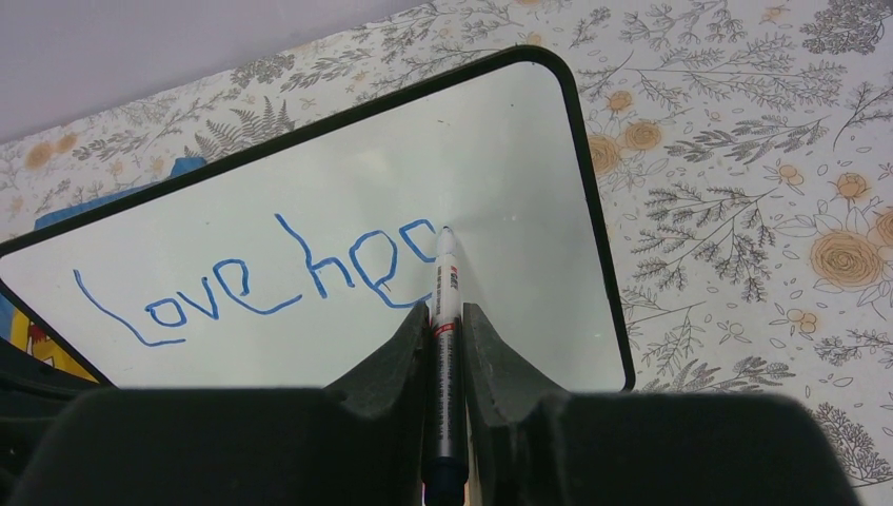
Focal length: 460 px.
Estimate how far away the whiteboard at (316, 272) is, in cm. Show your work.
True span ≈ 29.2 cm
Edges: (47, 329), (601, 212)
Apparent span = √((601 − 47)² + (329 − 212)²) = 566 px
Depth = focal length × true span / apparent span = 460 × 29.2 / 566 = 23.7 cm
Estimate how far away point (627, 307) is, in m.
0.324
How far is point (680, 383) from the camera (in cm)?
29.8
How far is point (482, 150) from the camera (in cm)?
19.3
